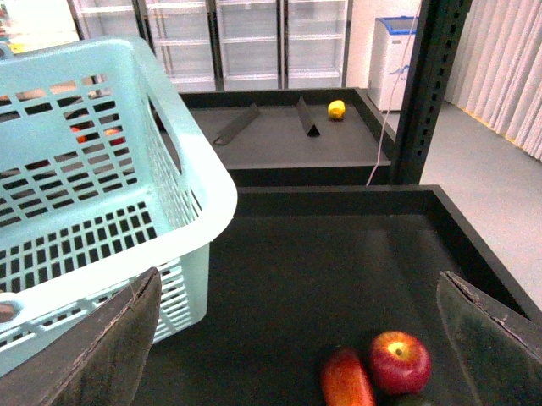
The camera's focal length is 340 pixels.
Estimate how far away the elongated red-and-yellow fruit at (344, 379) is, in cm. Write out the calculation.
Real span ≈ 6.2 cm
Edge pixels: (321, 385), (367, 374)
Apparent span = √((367 − 321)² + (385 − 374)²) = 47 px
Distance = focal length × real span ÷ apparent span = 340 × 6.2 ÷ 47 = 44.9 cm
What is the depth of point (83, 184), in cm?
41.8
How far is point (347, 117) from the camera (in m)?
1.31
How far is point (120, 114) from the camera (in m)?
0.38
